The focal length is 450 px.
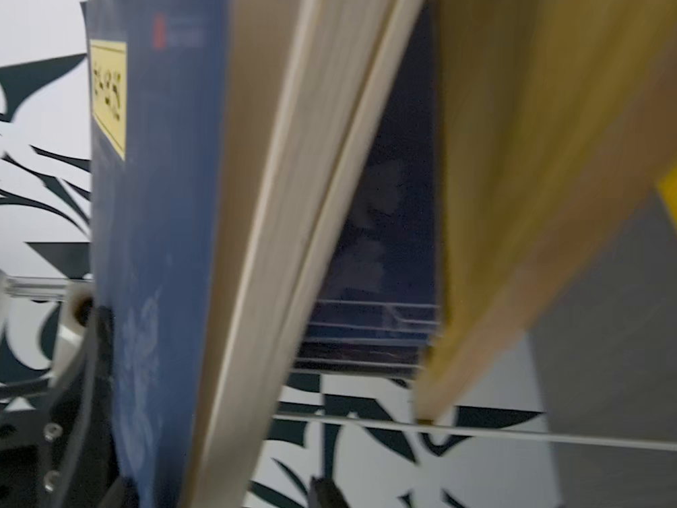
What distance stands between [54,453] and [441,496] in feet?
2.029

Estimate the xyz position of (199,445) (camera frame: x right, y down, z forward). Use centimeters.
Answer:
(-2.5, 3.2, 7.7)

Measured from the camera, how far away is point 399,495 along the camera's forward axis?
2.226 ft

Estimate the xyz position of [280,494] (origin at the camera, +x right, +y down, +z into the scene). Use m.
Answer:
(-0.090, 0.329, 0.671)

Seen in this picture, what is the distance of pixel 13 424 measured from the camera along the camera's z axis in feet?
0.563

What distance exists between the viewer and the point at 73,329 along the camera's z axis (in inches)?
8.73

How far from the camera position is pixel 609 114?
73 millimetres

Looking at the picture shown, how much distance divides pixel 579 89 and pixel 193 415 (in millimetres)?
80

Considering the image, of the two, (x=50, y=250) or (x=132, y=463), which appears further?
(x=50, y=250)

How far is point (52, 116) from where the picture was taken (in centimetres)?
44.2

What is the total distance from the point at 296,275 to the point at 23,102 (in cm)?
51.2

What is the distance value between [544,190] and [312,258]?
0.051 meters

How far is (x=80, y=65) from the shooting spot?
0.392 meters

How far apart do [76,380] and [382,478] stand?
1.971 feet

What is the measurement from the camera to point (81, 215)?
607 mm

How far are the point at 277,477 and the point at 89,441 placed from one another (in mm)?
596

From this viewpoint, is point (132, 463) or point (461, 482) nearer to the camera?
point (132, 463)

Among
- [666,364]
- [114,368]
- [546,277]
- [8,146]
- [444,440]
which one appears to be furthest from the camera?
[444,440]

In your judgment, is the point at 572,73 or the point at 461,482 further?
the point at 461,482

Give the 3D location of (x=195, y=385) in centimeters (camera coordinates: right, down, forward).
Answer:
(-2.5, 2.1, 7.4)

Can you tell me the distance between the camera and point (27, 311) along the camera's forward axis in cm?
79.7

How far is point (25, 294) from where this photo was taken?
0.800 m

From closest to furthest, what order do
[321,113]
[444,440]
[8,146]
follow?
[321,113], [8,146], [444,440]
